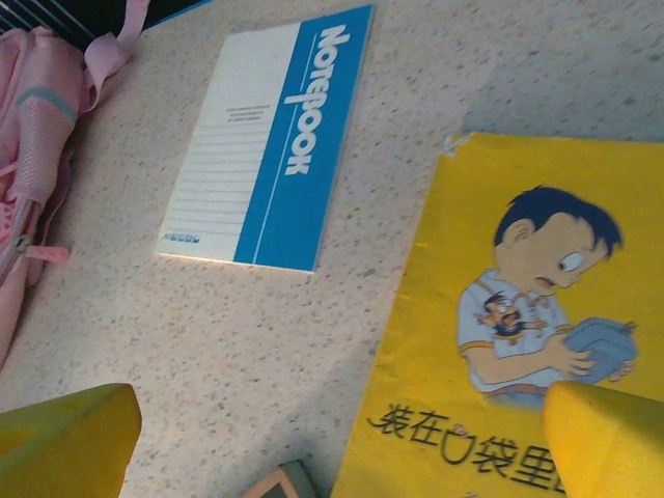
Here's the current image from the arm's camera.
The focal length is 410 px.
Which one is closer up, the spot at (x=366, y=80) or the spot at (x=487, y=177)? the spot at (x=487, y=177)
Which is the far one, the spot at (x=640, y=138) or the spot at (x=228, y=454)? the spot at (x=228, y=454)
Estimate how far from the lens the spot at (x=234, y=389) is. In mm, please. 242 mm
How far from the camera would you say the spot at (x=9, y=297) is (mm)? 328 mm
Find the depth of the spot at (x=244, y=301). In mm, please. 259 mm
